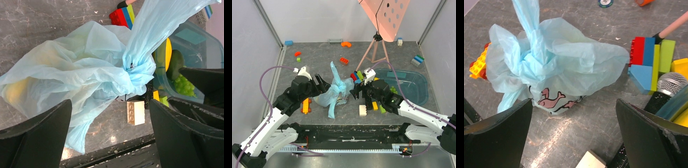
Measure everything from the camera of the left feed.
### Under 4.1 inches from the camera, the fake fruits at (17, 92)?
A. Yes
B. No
B

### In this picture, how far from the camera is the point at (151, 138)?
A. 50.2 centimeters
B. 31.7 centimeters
A

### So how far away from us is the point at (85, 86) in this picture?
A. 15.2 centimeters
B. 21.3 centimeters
B

